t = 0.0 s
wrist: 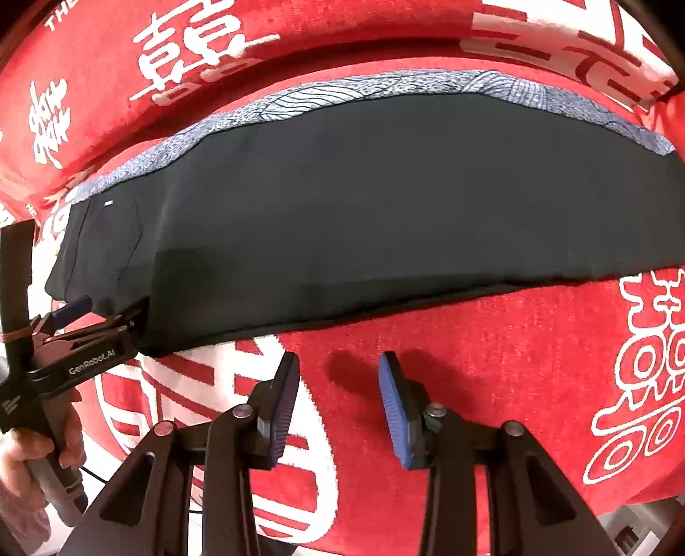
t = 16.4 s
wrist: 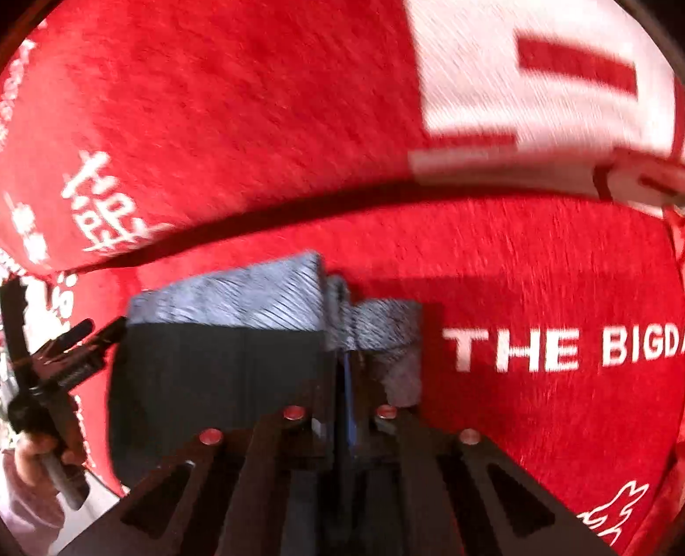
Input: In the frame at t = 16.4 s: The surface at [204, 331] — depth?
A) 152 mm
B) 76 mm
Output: A
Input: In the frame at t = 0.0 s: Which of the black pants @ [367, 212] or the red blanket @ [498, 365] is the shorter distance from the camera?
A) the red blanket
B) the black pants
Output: A
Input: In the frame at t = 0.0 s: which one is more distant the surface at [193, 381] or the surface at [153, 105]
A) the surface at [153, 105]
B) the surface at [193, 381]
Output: A
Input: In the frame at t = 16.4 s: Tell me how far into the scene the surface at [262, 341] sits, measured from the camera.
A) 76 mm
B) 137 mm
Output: B
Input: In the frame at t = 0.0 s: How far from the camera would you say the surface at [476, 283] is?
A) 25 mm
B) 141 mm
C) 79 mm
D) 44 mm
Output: B
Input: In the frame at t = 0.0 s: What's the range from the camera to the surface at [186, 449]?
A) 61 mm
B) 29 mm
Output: A
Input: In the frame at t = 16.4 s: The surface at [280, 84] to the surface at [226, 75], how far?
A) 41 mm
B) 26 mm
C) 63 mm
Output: B
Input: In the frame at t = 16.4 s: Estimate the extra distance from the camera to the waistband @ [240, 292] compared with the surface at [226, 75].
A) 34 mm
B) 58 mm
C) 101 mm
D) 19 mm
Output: B
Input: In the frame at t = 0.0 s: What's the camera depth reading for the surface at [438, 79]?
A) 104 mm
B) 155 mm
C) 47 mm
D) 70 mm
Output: B
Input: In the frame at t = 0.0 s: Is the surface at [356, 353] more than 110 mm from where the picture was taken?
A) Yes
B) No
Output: A
